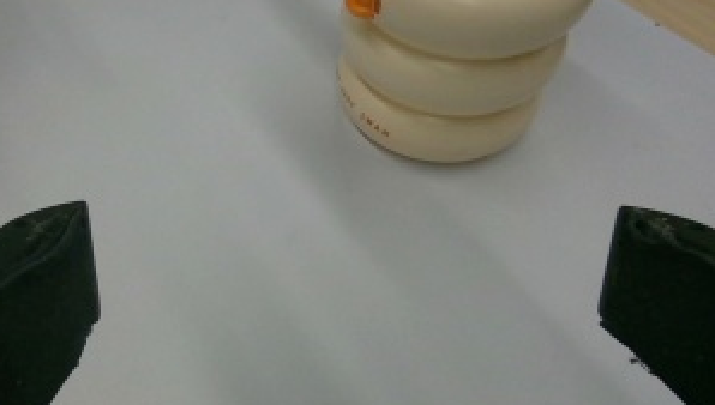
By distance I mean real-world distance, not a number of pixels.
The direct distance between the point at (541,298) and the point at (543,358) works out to 2.6 cm.
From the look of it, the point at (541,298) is 22.9 cm from the camera.
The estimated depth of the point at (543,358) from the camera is 21.4 cm.
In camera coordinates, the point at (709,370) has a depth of 7.8 cm.
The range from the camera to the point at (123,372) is 19.6 cm.
